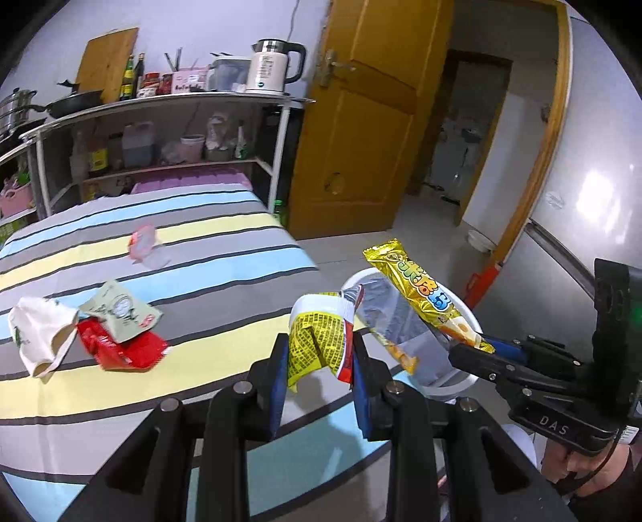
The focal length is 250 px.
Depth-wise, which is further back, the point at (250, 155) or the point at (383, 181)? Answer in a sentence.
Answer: Comparing the point at (383, 181) and the point at (250, 155), the more distant object is the point at (383, 181).
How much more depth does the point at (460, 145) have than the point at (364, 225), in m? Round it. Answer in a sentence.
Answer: How much farther the point at (460, 145) is than the point at (364, 225) from the camera: 1.1 m.
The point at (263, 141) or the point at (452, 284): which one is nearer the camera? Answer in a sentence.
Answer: Of the point at (263, 141) and the point at (452, 284), the lower depth value goes to the point at (263, 141).
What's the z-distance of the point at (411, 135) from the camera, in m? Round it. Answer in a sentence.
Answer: From the lens, the point at (411, 135) is about 1.2 m away.
